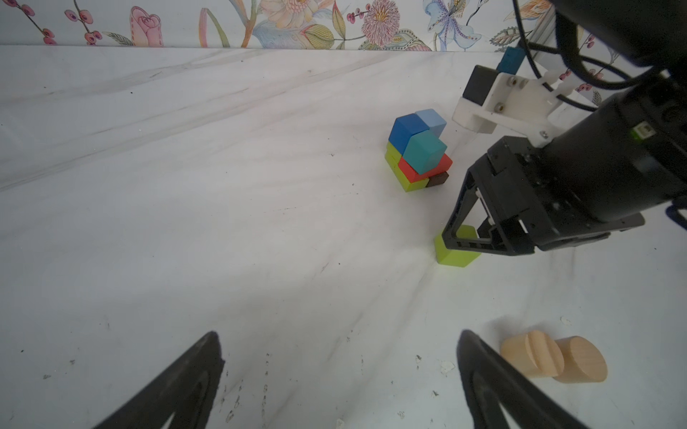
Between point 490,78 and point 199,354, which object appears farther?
point 490,78

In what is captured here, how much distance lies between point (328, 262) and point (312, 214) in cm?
5.5

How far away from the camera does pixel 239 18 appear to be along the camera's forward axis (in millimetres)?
451

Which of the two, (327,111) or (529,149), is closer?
(529,149)

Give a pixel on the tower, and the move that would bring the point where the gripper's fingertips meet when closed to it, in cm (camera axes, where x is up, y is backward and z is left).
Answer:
(418, 148), offset (11.2, -17.2, -8.6)

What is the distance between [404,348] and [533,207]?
0.14 meters

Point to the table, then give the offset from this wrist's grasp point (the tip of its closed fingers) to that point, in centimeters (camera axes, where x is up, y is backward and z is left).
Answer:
[223,186], offset (7.3, -17.4, 12.9)

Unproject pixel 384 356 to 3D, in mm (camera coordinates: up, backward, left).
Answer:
(-113, -197, -36)

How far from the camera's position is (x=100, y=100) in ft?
1.04

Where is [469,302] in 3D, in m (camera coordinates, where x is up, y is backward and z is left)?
(-0.085, -0.232, -0.124)

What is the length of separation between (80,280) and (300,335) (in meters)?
0.18

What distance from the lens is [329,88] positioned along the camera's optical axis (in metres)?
0.41

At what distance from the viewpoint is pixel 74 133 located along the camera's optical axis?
280mm

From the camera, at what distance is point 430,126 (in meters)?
0.28

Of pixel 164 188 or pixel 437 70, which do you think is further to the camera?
pixel 437 70

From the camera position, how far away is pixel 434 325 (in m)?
0.22

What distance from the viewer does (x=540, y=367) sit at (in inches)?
7.08

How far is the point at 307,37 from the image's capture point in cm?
50.8

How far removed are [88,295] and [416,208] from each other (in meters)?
0.31
